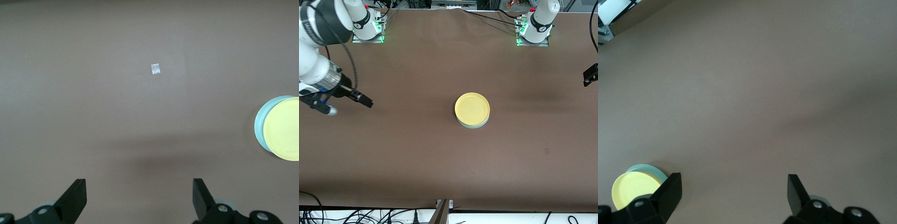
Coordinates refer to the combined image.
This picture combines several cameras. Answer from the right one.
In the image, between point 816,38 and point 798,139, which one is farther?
point 798,139

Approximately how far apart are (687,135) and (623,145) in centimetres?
23.0

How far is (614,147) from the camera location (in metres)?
0.588

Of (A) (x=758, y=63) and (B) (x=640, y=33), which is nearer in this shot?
(A) (x=758, y=63)

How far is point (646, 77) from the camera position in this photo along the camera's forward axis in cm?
52.7

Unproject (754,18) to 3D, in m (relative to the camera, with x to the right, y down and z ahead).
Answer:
(0.015, -0.240, 0.456)

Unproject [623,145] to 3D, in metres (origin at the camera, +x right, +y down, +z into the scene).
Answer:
(-0.407, 0.108, 0.582)

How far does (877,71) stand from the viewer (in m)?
0.435

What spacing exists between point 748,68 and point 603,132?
519 mm

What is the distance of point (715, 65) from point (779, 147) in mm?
286

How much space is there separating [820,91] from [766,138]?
189mm

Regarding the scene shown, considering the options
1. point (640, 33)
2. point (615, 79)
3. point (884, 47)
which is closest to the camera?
point (884, 47)

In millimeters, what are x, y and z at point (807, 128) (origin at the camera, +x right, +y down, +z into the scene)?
(159, 41, 483)

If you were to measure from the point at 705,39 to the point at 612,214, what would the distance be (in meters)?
0.460

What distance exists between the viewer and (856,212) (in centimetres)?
9.5

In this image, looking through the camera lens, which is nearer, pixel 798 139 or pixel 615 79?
pixel 798 139

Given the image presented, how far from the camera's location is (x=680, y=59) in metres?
0.504

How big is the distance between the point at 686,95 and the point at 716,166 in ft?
0.759

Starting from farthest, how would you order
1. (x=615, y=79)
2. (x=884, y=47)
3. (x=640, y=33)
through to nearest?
(x=615, y=79) → (x=640, y=33) → (x=884, y=47)

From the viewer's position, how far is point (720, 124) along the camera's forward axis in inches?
20.45

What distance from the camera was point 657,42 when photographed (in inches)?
19.83

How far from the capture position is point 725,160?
0.538 meters

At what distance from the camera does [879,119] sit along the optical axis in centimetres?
45.4
